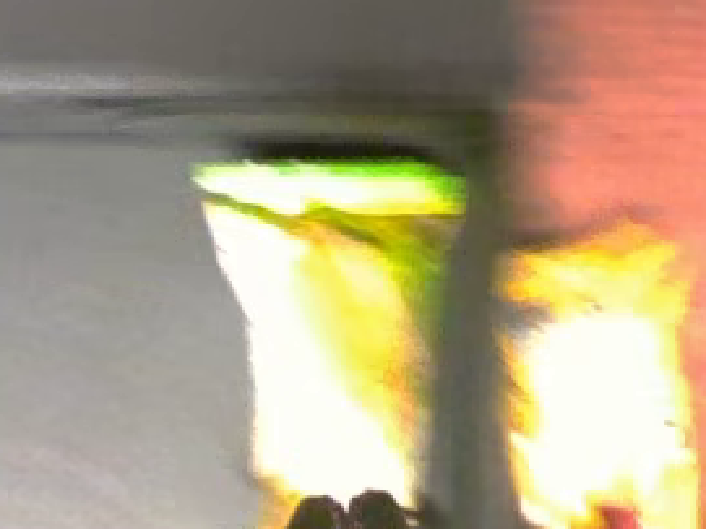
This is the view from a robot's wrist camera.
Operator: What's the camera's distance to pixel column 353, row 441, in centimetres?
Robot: approx. 21.5cm
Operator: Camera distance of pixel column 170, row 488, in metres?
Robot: approx. 0.231m
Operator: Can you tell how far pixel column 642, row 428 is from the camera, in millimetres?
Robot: approx. 234mm
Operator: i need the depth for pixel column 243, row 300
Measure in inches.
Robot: approx. 9.0in
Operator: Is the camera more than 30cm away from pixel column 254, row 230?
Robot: no
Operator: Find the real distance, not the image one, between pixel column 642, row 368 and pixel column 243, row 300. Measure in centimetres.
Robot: approx. 11.2cm
